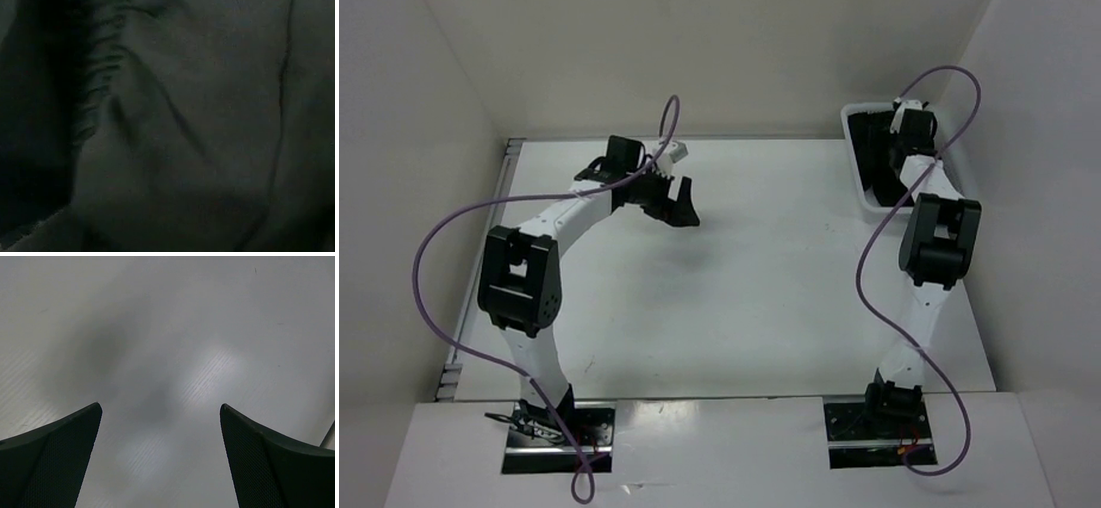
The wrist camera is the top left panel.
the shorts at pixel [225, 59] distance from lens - 12.4 centimetres
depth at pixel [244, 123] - 12.6 centimetres
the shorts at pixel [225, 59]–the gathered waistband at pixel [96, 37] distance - 3.9 centimetres
